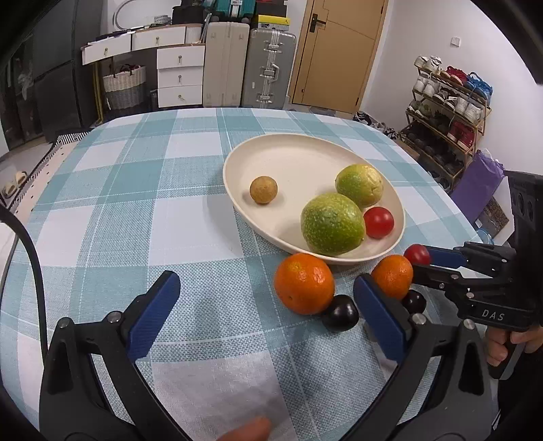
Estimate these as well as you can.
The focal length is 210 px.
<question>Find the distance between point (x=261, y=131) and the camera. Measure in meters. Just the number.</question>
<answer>0.328</answer>
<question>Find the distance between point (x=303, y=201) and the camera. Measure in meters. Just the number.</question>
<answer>0.213</answer>
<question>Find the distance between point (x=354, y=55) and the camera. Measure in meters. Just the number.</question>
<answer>1.664</answer>
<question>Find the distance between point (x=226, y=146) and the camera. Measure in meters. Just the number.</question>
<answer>0.278</answer>
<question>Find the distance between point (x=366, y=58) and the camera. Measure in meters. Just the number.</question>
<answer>1.695</answer>
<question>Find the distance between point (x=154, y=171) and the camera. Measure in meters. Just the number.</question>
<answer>0.220</answer>
